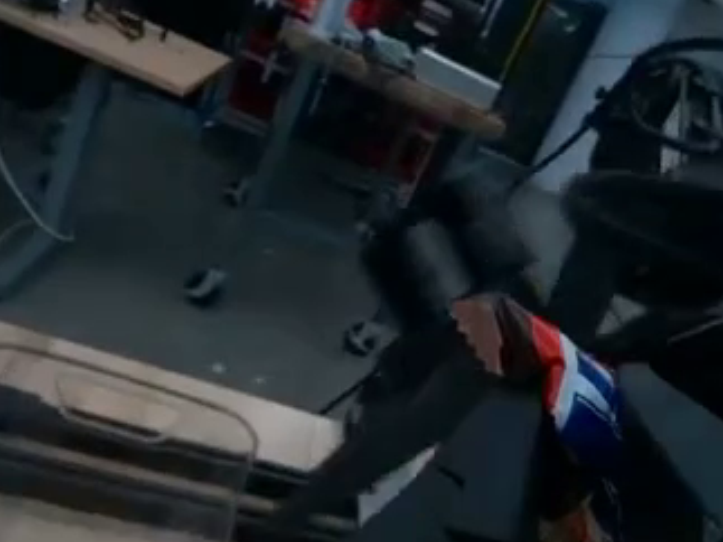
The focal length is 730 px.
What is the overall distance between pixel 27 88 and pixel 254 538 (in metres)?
2.172

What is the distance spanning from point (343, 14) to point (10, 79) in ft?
3.274

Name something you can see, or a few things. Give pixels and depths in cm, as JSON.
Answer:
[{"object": "candy", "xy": [554, 388], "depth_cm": 9.2}]

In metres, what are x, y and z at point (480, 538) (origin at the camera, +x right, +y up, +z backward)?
(0.010, -0.022, -0.059)

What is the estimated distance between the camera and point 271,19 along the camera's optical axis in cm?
243.3

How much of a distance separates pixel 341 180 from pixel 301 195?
25.6 centimetres

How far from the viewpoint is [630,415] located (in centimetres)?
8.5

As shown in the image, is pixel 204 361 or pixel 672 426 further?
pixel 204 361

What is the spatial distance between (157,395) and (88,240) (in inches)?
83.41

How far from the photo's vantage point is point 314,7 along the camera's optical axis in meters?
2.416

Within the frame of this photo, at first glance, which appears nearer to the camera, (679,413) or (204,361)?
(679,413)

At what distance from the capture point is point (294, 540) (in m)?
0.528

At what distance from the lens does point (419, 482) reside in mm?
70

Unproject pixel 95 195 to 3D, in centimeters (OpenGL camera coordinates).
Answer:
(-97.7, 28.1, -294.3)

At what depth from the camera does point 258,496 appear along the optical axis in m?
0.546

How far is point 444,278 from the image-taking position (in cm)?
22.1

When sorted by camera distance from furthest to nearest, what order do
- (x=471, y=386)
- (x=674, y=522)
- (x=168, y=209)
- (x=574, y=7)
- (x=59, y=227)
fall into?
(x=574, y=7), (x=168, y=209), (x=59, y=227), (x=471, y=386), (x=674, y=522)

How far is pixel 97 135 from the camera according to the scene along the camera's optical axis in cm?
244.4
